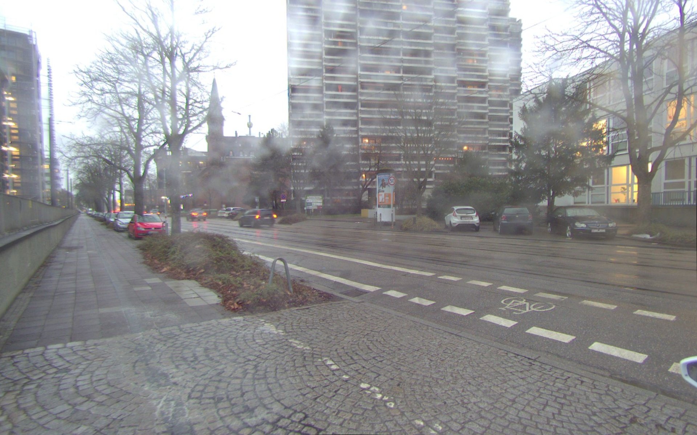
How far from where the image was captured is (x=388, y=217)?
2778cm

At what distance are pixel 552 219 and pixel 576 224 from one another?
7.81 feet

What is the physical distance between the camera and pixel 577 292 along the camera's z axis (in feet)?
20.5

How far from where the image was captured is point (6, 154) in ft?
172

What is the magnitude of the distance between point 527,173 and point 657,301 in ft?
60.7

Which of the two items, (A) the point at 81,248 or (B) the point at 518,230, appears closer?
(A) the point at 81,248

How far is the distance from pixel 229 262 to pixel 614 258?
32.6 ft

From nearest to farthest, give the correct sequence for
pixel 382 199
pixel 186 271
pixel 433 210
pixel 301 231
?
pixel 186 271 < pixel 301 231 < pixel 382 199 < pixel 433 210

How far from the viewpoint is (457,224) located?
2180 centimetres

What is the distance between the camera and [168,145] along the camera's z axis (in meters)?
14.1

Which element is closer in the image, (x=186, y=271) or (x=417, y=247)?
(x=186, y=271)

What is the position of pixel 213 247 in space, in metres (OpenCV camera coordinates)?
(-3.75, 0.71, 9.71)

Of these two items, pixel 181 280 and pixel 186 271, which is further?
pixel 186 271

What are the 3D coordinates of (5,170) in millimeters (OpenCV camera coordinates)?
(-53796, -7456, 55594)

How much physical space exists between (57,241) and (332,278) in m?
14.9

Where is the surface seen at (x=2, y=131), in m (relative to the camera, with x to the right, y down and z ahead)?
(-53.96, -13.15, 55.27)

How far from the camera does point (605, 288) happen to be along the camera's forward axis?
20.6 ft

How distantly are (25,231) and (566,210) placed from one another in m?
21.1

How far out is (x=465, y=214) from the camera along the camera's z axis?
21.1 meters

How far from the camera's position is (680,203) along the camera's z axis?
887 inches

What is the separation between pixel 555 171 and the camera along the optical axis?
20.9m

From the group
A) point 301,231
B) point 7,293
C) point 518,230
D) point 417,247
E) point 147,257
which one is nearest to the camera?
point 7,293

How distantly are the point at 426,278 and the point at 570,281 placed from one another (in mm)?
2724
